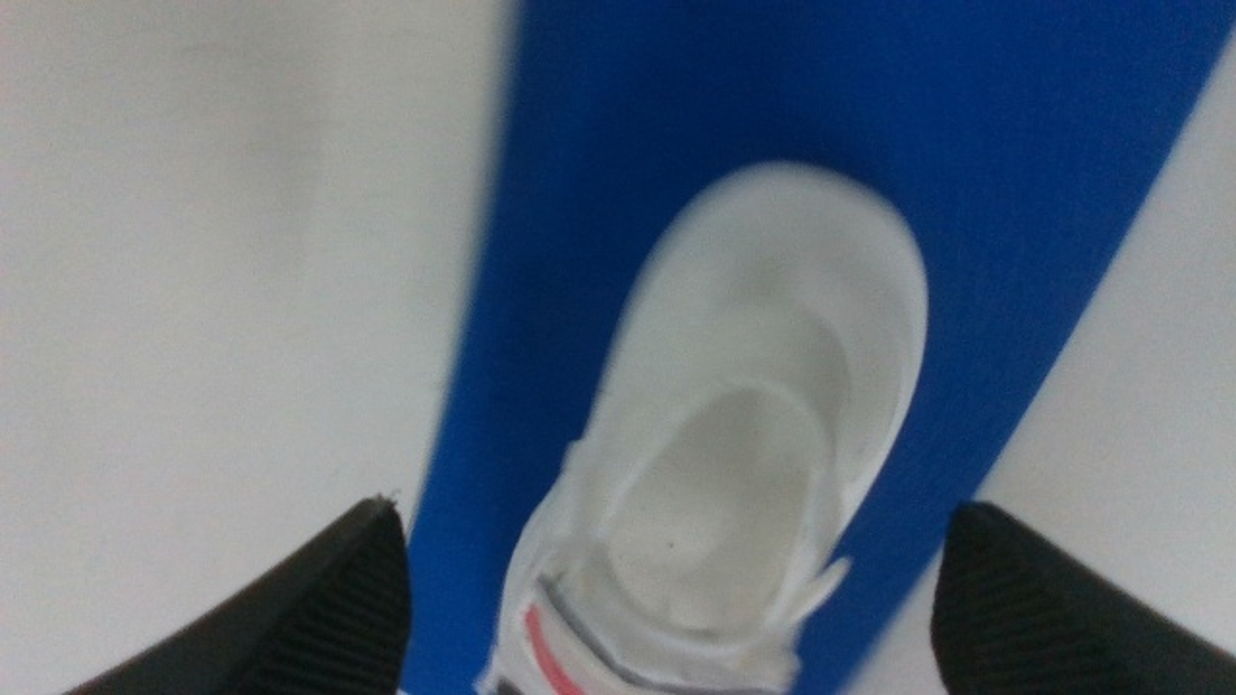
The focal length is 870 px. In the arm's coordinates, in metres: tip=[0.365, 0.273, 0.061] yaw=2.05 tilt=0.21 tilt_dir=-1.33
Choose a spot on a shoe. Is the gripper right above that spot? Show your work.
Shoe: at (744, 435)
Spot straight below the gripper: (702, 444)
Error right in the picture ≈ 0.008 m
Error up in the picture ≈ 0.003 m
Picture right, in the arm's axes = (cos(yaw), sin(yaw)) = (cos(2.05), sin(2.05)) = (-0.461, 0.887)
Picture up, in the arm's axes = (-sin(yaw), cos(yaw)) = (-0.887, -0.461)
Move = error right · picture right + error up · picture up = 0.008 · (-0.461, 0.887) + 0.003 · (-0.887, -0.461) = (-0.006, 0.006) m
Target = tip + move = (0.365, 0.273) + (-0.006, 0.006) = (0.359, 0.279) m
Distance to move = √((-0.006)² + 0.006²) = 0.008 m
Lined up (within 0.02 m)? 0.008 < 0.02, so yes
